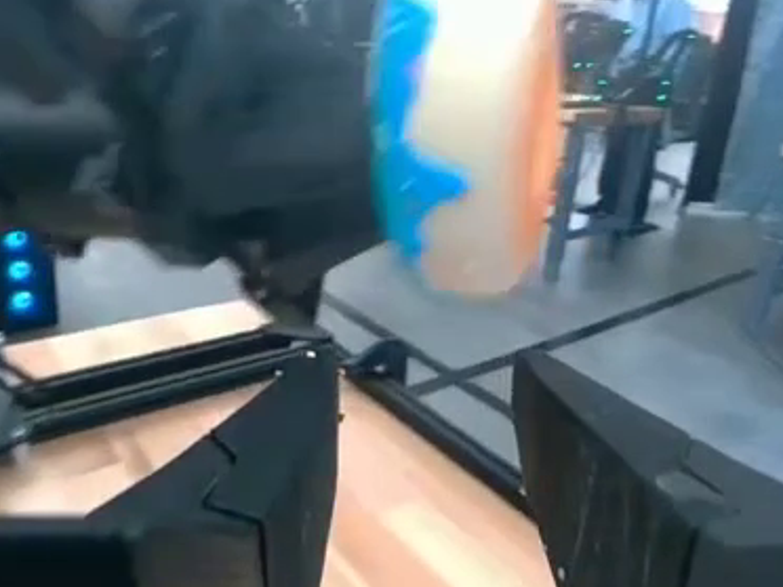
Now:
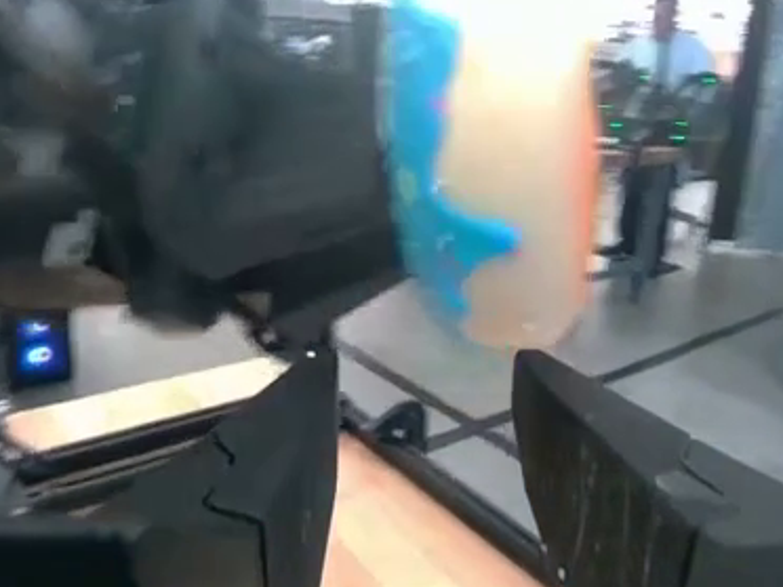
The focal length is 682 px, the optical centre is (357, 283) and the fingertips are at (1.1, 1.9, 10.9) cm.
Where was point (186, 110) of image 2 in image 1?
[209, 66]
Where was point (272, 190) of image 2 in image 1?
[274, 142]
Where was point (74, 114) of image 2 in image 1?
[117, 59]
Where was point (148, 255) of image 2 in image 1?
[163, 191]
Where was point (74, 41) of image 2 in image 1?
out of view
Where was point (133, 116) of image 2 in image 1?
[164, 66]
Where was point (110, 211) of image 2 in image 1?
[133, 149]
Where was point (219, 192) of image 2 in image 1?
[229, 139]
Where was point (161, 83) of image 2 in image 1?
[191, 41]
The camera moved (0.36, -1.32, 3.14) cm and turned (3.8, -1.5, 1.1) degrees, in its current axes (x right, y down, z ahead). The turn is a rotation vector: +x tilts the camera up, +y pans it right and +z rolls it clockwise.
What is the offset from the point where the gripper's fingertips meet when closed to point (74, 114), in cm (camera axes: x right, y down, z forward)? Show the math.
Match in image 1: (117, 59)
Lens distortion: small
Corrected for the turn = (117, 59) rotated by (-3.8, 1.5, -1.1) degrees = (138, 114)
Disparity in x = 138 - 74 = 64 px
Pixels from centre = 138 - 357 = -219 px
Depth = (focal length * move right - pixels from centre * move ahead) / disparity = (682 * 0.36 - (-219) * 3.14) / 64 = (245.52 - (-687.66)) / 64 = 933.18 / 64 = 14.6 cm
Right of the camera = (x - centre x) * depth / focal length = (74 - 357) * 14.6 / 682 = -6.1 cm
Down from the camera = (y - centre y) * depth / focal length = (114 - 283) * 14.6 / 682 = -3.6 cm
From the fingertips = (right, down, depth) - fingertips = (-6.1, -3.6, 14.6) - (1.1, 1.9, 10.9) = (-7.2, -5.5, 3.7) cm
Between the fingers? no
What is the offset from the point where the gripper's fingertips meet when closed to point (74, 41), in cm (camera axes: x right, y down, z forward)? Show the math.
Match in image 1: out of view, so can't triangulate
Depth by eye: about 13.5 cm
Right of the camera = (x - centre x) * depth / focal length = (74 - 357) * 13.5 / 682 = -5.6 cm
Down from the camera = (y - centre y) * depth / focal length = (41 - 283) * 13.5 / 682 = -4.8 cm
From the fingertips = (right, down, depth) - fingertips = (-5.6, -4.8, 13.5) - (1.1, 1.9, 10.9) = (-6.7, -6.7, 2.6) cm
Between the fingers? no
